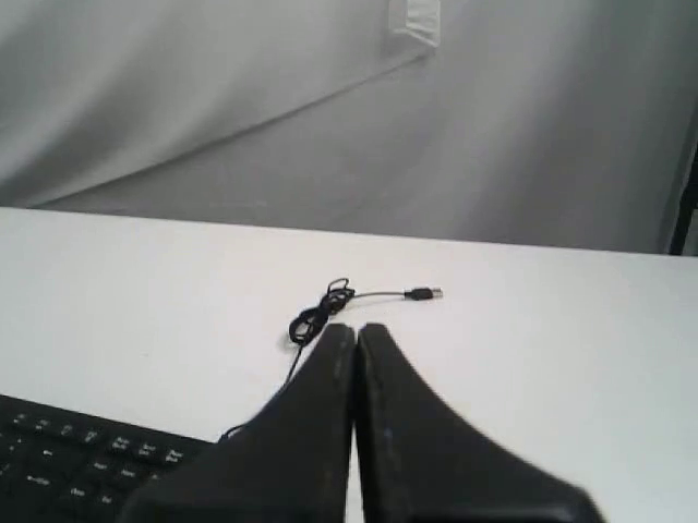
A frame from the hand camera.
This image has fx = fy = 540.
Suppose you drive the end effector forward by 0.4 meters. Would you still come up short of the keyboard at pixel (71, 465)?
no
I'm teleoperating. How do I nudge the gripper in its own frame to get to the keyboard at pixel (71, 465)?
left by 168 millimeters; down by 170 millimeters; forward by 163 millimeters
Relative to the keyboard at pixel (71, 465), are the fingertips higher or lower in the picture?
higher
